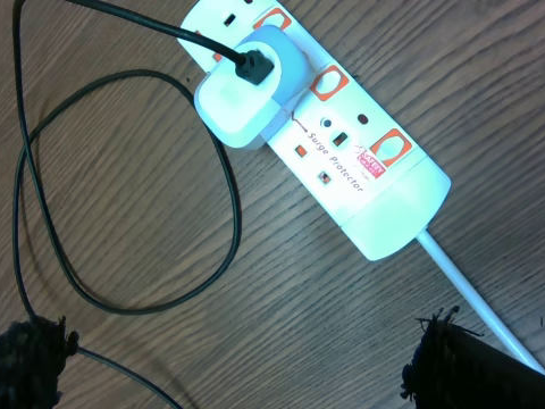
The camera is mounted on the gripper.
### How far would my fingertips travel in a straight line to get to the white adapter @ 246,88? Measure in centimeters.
15.0

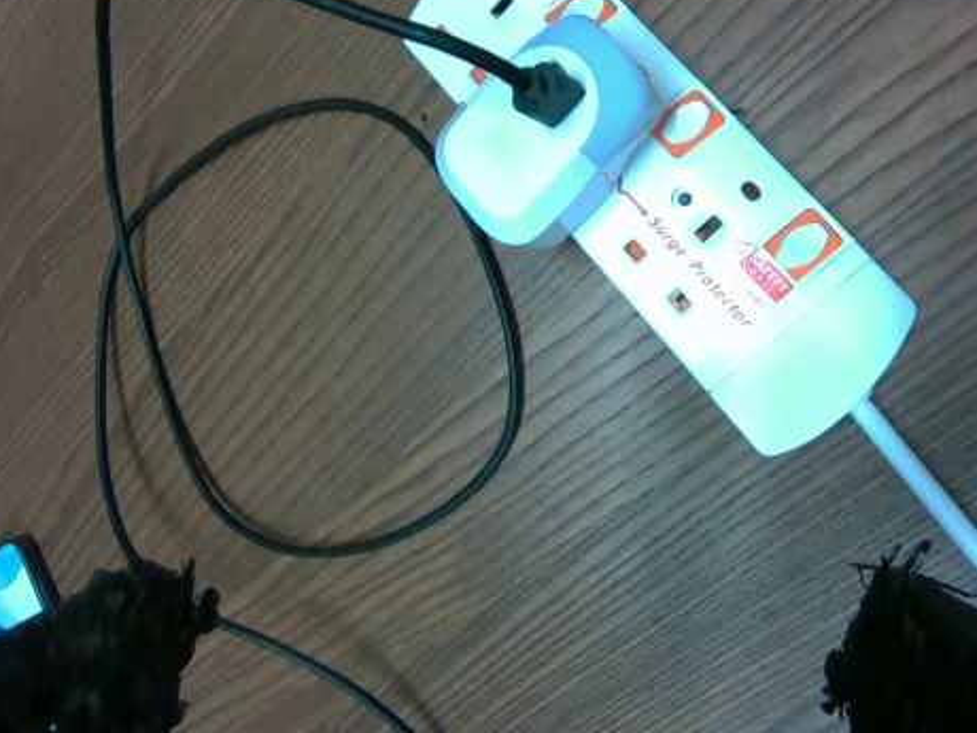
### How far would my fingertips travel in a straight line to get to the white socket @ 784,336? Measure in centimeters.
15.0

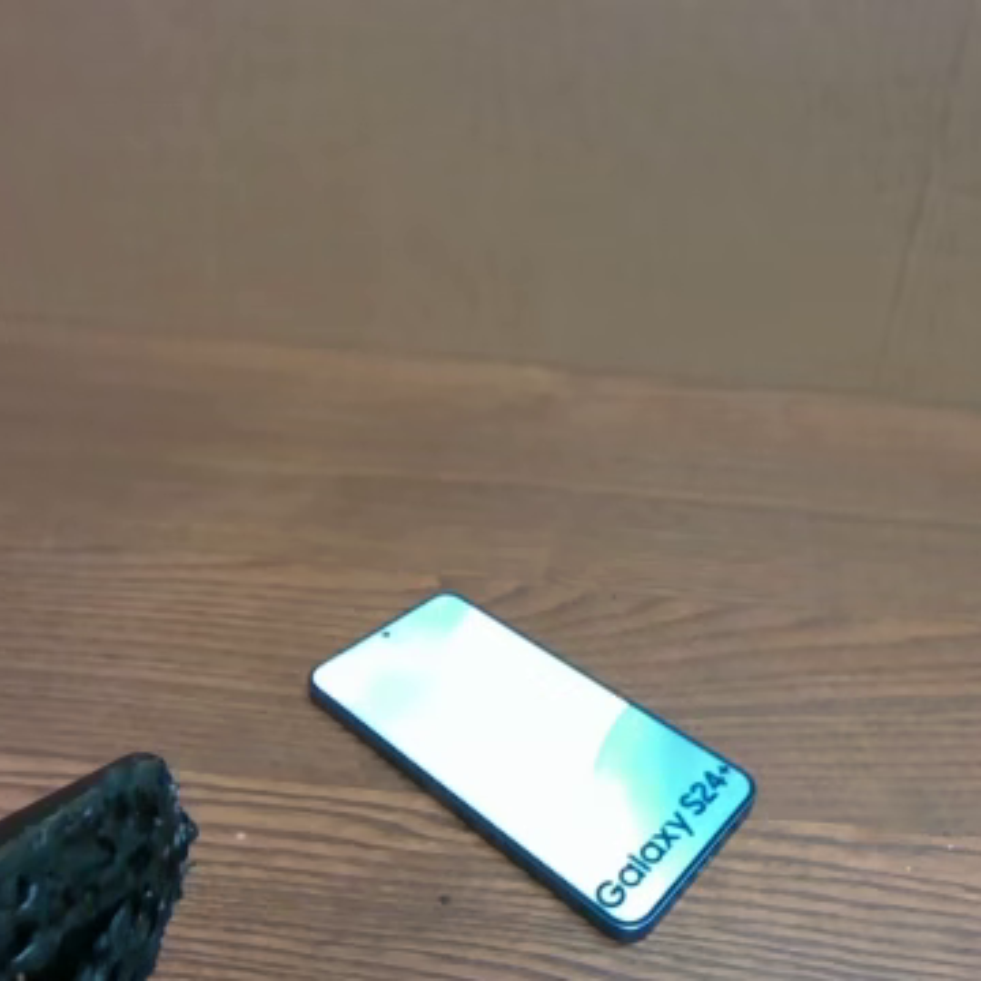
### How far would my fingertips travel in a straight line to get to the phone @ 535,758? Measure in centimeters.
21.8

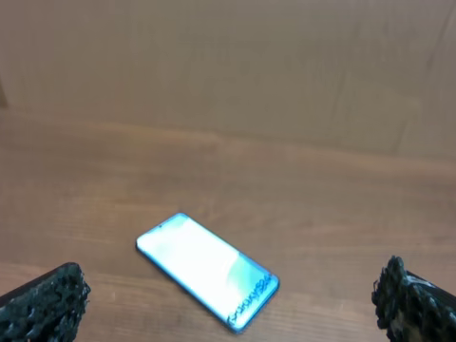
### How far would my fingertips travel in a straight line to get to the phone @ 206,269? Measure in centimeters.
24.7

